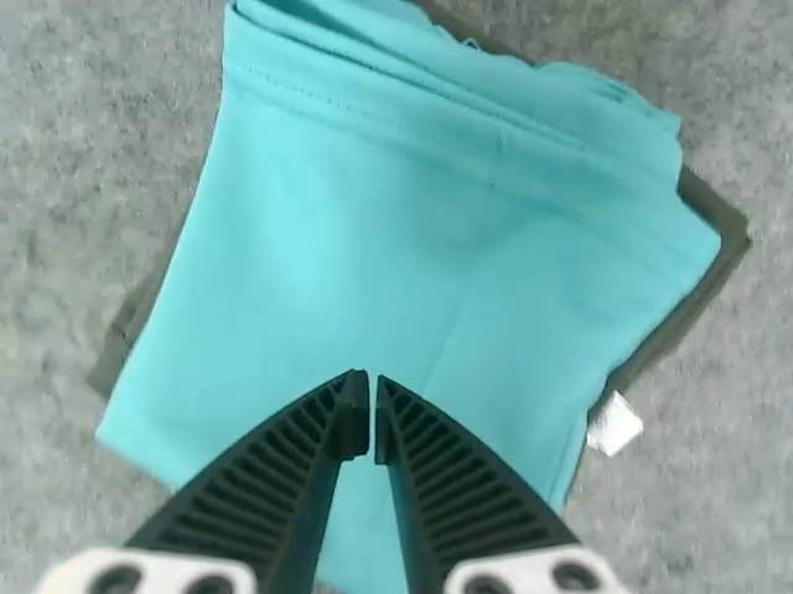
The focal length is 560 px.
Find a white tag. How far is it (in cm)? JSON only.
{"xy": [615, 427], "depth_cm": 16.5}
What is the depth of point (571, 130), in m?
0.160
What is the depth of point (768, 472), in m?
0.264
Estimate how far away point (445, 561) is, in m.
0.080
